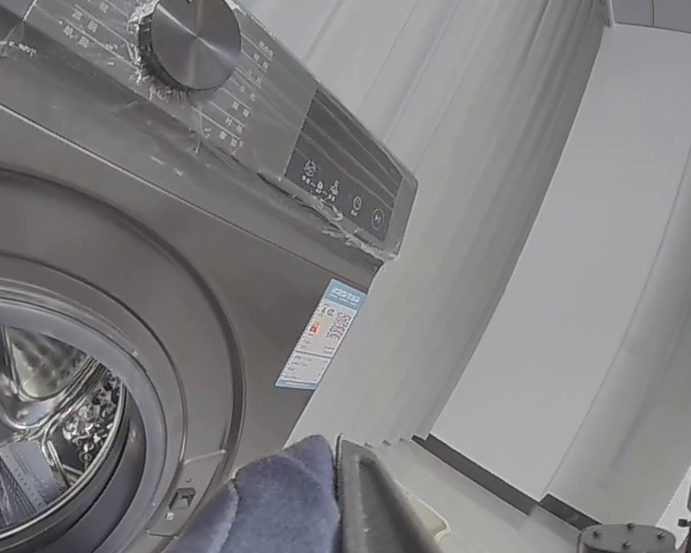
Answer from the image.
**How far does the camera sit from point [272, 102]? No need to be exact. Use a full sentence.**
The z-distance from the camera to point [272, 102] is 30 centimeters.

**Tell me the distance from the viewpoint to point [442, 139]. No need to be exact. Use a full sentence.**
The camera sees point [442, 139] at a depth of 151 centimeters.

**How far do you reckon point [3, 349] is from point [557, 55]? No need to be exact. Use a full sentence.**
distance from point [3, 349] to point [557, 55] is roughly 251 centimeters

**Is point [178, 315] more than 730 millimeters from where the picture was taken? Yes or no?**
no

